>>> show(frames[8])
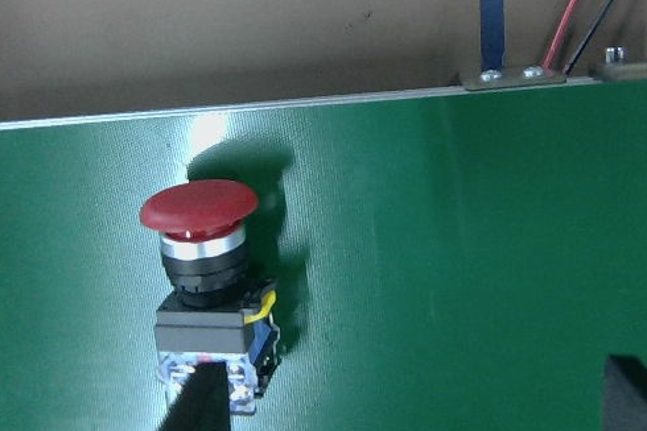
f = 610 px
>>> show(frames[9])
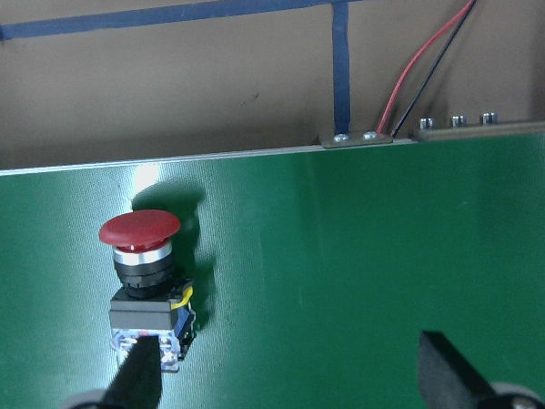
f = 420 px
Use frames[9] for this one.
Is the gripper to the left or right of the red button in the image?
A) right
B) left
A
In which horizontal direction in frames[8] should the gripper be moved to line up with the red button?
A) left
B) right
A
